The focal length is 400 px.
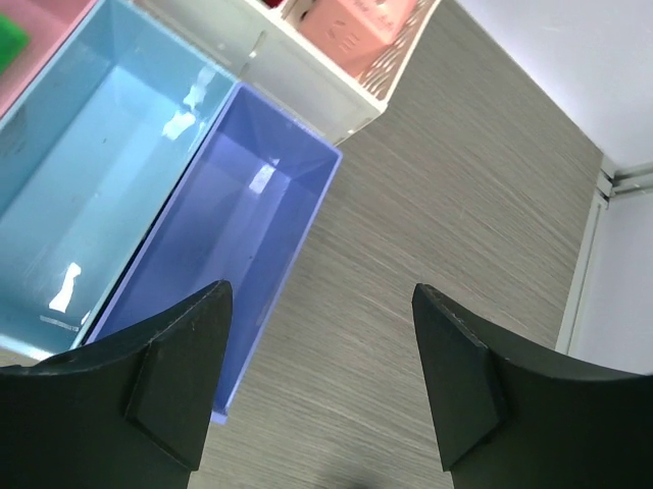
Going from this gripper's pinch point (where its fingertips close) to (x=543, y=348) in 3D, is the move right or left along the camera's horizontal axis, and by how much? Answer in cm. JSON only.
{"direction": "right", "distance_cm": 5.0}

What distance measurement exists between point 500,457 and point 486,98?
16.43 inches

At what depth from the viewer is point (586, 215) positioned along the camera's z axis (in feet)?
1.564

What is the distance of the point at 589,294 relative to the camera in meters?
0.516

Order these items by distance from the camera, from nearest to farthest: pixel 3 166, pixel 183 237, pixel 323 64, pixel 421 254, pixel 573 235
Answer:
pixel 3 166
pixel 323 64
pixel 183 237
pixel 421 254
pixel 573 235

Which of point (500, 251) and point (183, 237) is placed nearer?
point (183, 237)

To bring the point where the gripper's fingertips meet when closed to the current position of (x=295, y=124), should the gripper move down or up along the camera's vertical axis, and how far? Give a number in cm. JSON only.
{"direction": "up", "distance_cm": 8.8}

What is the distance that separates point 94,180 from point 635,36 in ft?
1.632

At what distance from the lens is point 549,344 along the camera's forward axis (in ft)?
1.379

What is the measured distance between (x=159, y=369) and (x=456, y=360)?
0.070 m

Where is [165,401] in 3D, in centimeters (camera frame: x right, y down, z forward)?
(-3.7, 3.6, 8.9)

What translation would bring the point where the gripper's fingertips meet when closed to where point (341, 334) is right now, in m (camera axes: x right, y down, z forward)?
(0.013, 0.053, 0.163)

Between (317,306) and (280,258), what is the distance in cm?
7.6

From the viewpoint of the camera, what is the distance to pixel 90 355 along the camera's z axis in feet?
0.255

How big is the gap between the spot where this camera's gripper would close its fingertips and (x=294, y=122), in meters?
0.124

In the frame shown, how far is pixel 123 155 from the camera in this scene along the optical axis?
0.830ft

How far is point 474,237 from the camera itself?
38.9 centimetres

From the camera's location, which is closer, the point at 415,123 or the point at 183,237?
the point at 183,237

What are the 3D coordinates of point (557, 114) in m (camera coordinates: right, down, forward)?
(0.276, -0.156, 0.475)

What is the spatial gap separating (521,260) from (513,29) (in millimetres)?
251

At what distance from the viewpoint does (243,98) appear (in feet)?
0.758

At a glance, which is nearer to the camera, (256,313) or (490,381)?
(490,381)

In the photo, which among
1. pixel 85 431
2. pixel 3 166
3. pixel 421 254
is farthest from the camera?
pixel 421 254

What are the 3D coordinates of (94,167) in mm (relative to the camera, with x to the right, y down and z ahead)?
(-144, -47, 245)

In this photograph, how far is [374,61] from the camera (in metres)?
0.306

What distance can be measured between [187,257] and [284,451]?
6.04 inches

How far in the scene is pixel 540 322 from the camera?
41.8cm
